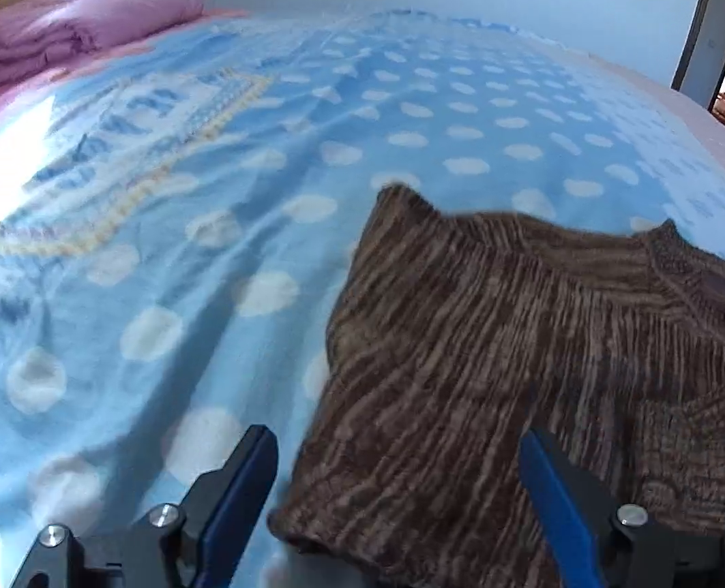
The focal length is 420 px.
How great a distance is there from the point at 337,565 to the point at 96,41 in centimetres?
93.5

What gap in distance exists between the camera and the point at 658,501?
9.7 centimetres

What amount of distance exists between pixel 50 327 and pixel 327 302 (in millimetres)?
127

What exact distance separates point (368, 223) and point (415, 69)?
0.353 m

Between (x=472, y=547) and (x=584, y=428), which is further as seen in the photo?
(x=584, y=428)

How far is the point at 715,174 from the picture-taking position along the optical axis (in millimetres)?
361

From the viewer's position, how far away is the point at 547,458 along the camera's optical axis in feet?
0.276

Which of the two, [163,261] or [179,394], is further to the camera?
[163,261]

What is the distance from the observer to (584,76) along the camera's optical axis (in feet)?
1.937

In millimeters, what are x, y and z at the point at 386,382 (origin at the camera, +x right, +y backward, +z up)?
(8, -134, -29)

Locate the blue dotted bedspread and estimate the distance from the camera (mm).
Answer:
[148,242], 192 mm

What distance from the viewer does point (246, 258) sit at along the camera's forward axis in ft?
0.623

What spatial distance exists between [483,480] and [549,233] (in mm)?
145

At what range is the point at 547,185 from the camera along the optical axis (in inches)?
10.25

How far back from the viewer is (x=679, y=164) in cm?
34.2

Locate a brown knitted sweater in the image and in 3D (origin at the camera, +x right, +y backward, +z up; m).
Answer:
(545, 349), at (0.067, -0.141, -0.020)

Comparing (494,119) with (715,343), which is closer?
(715,343)

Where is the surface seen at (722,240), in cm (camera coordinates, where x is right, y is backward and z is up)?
(29.0, -24.3, 5.1)

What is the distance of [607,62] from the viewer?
0.884m
